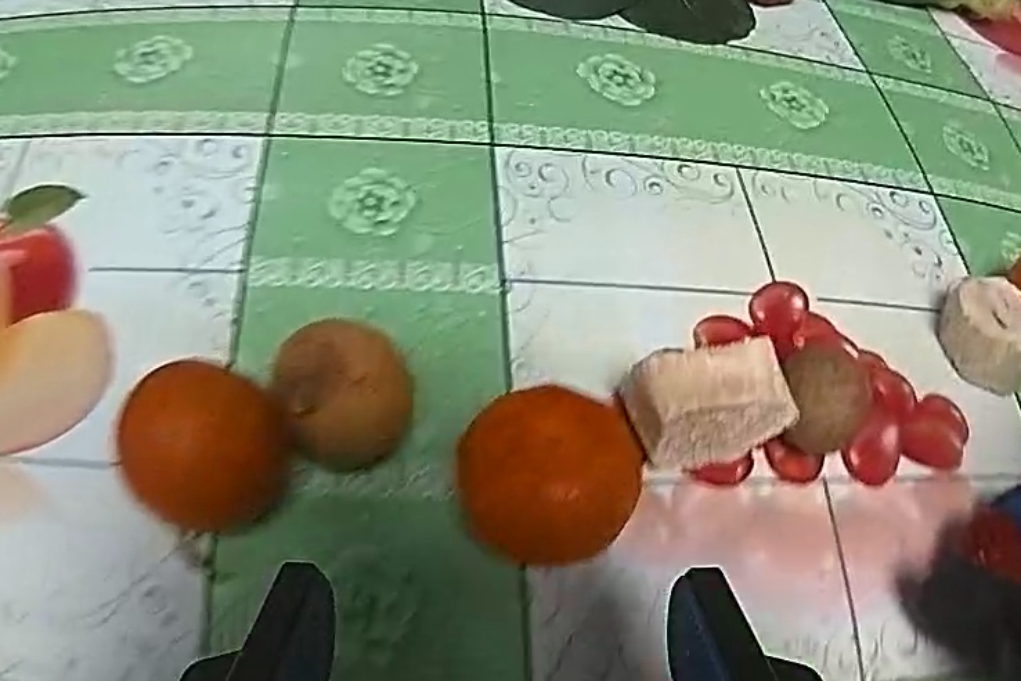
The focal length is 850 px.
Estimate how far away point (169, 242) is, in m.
0.187
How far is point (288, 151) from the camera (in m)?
0.208
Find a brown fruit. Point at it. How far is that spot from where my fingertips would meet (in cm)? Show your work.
Where the fingertips would meet: at (496, 610), depth ~ 13.1 cm
Brown fruit: at (342, 385), depth ~ 14.8 cm
Forward = object depth - fingertip depth = 14.8 - 13.1 = 1.7 cm
Right of the fingertips ~ -2.7 cm
Down from the fingertips ~ -3.5 cm
Distance = sqrt(forward**2 + right**2 + down**2) = sqrt(1.7**2 + (-2.7)**2 + (-3.5)**2) = 4.7 cm
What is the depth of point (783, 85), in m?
0.252
